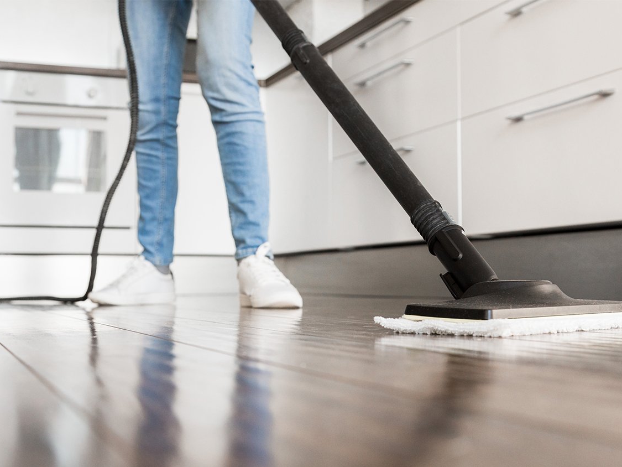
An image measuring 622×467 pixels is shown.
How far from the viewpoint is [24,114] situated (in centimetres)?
279

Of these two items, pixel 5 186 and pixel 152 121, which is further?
pixel 5 186

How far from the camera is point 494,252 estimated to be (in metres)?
1.92

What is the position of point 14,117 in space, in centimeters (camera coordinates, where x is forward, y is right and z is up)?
(277, -114, 45)

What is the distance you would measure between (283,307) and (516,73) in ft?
2.93

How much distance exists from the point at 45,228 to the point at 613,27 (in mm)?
2112

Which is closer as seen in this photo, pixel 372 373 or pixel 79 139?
pixel 372 373

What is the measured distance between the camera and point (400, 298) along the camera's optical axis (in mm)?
2044

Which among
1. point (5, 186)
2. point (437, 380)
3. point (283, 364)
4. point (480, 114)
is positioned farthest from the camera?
point (5, 186)

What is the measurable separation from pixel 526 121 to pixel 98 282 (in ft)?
5.86

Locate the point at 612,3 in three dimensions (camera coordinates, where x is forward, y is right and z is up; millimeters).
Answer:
(1543, 642, 488)

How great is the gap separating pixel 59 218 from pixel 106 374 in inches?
101

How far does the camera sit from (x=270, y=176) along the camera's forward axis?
3188 millimetres

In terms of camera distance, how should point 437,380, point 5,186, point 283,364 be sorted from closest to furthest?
point 437,380 → point 283,364 → point 5,186

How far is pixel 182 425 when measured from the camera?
23cm

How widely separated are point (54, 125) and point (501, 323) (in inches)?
101

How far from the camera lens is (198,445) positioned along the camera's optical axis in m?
0.21

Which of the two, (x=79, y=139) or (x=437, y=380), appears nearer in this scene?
(x=437, y=380)

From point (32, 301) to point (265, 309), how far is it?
1.23 metres

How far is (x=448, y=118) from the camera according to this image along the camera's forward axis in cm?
203

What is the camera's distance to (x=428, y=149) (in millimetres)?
2105

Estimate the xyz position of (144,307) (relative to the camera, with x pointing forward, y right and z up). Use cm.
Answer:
(140, -32, -14)

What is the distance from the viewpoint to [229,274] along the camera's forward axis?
10.1 feet
